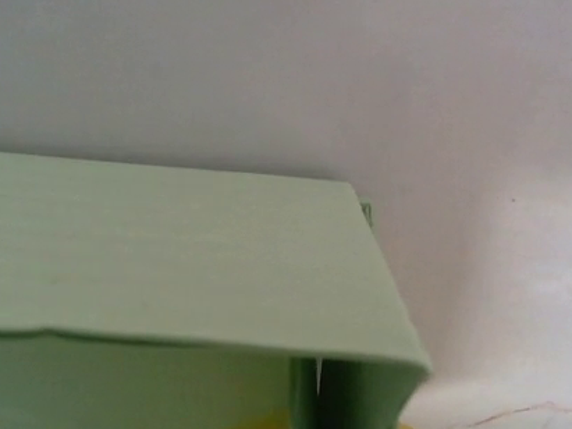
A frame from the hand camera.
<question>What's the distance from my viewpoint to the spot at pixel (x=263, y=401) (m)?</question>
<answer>around 0.091 m</answer>
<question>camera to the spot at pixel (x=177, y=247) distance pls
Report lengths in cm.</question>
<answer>around 5.5 cm</answer>
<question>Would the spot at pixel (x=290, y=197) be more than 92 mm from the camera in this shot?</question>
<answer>no</answer>
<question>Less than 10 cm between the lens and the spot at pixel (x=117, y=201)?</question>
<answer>yes</answer>
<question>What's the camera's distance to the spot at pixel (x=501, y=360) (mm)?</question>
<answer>around 90 mm</answer>
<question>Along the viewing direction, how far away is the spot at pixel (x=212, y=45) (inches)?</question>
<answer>around 2.4 in</answer>
